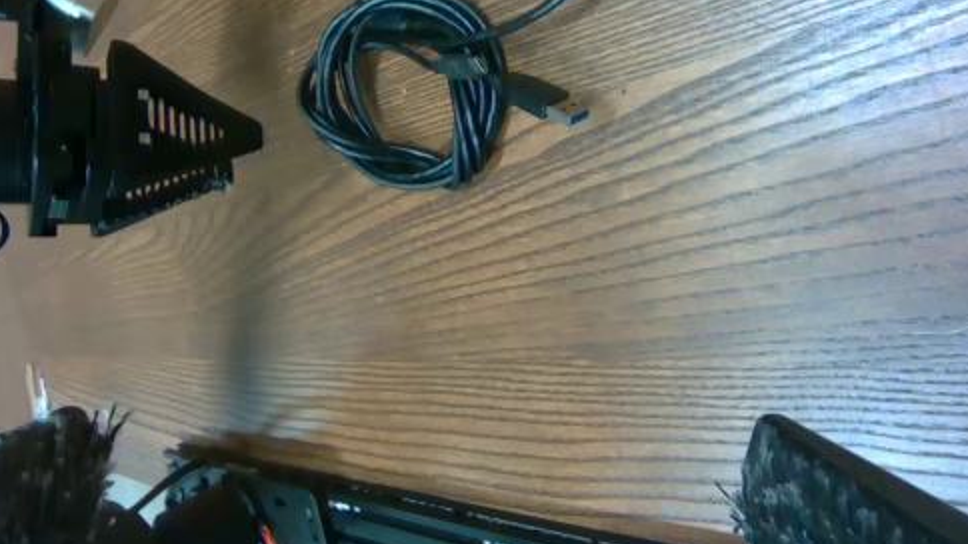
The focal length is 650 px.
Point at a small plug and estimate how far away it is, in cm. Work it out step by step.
Location: (543, 99)
Endpoints: (505, 83), (585, 119)
Apparent size = √((585 − 505)² + (119 − 83)²) = 88 px
Actual size ≈ 4.1 cm
Depth = focal length × actual size ÷ apparent size = 650 × 4.1 ÷ 88 = 30.3 cm
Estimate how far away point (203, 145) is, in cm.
31.0
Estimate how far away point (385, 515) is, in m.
0.40
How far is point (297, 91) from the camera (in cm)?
40.9
